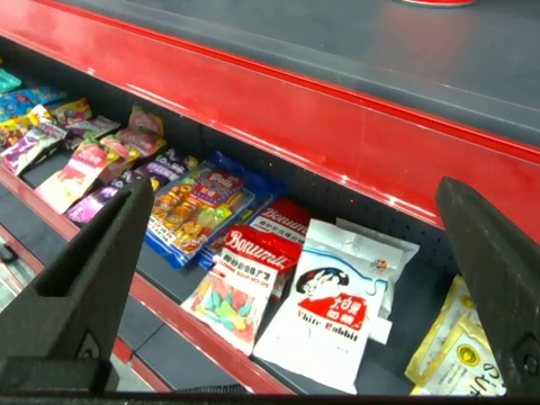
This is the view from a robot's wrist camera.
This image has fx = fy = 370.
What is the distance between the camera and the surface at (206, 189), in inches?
about 27.3 in
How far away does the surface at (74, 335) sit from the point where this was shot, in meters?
about 0.078 m
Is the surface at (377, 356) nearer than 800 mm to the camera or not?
yes
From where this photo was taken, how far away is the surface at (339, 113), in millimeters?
about 168 mm
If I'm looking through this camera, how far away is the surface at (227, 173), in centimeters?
about 72.6 cm
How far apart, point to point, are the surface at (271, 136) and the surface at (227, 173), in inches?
about 21.4 in
